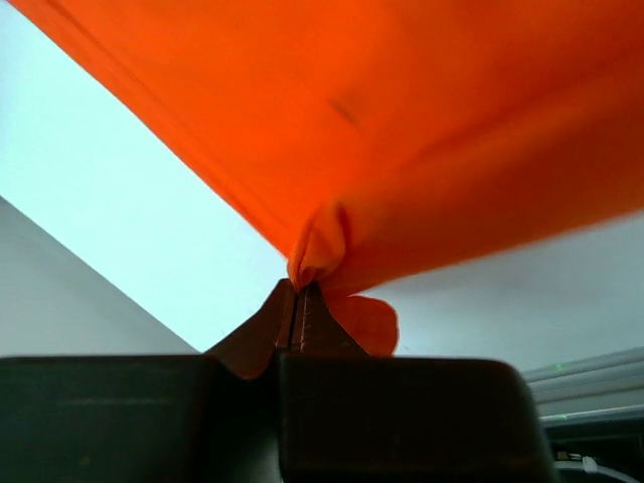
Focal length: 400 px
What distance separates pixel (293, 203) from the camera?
8.5 inches.
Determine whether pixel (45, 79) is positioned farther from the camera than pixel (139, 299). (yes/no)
No.
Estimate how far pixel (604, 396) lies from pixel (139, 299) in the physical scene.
14.3 inches.
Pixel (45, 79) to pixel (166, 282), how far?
6.5 inches.
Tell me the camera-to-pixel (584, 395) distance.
8.9 inches.
